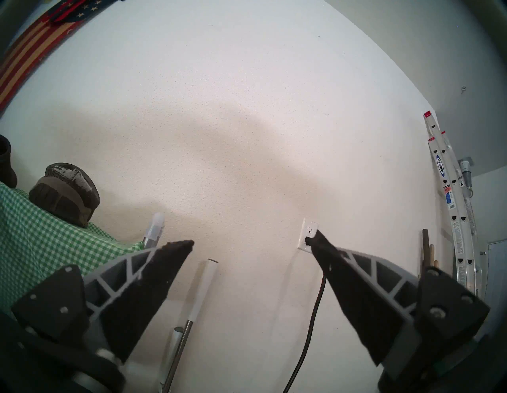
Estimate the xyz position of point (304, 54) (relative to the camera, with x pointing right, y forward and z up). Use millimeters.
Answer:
(290, 949, 740)

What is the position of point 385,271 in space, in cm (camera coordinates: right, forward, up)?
(5.5, 7.1, -3.2)

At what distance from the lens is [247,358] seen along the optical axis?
0.50 m

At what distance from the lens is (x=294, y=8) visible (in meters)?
1.07

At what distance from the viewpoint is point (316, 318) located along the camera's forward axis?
0.62m

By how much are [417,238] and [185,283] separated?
127.2 centimetres

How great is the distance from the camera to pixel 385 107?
118.3cm

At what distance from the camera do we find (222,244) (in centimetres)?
55.9

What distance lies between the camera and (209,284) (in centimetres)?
49.5

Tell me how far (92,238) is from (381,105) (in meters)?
1.57

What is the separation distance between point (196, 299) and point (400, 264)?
99.9cm

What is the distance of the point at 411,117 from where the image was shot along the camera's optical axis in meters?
1.38

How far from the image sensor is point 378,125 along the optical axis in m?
1.08

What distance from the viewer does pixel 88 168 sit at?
1.493ft

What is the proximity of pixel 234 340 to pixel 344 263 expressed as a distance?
1.913 feet

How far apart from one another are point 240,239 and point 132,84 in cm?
59.7

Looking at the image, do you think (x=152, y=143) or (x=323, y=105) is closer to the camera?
(x=152, y=143)

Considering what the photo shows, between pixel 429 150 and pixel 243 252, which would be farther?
pixel 429 150

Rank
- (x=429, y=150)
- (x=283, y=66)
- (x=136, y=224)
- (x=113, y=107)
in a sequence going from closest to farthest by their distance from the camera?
1. (x=136, y=224)
2. (x=113, y=107)
3. (x=283, y=66)
4. (x=429, y=150)

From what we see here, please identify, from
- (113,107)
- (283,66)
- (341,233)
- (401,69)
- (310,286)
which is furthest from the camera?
(401,69)

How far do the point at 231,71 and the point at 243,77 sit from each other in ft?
0.18

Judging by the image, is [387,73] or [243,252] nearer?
[243,252]

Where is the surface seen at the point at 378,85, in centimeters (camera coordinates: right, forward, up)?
(91.6, 123.2, 77.4)
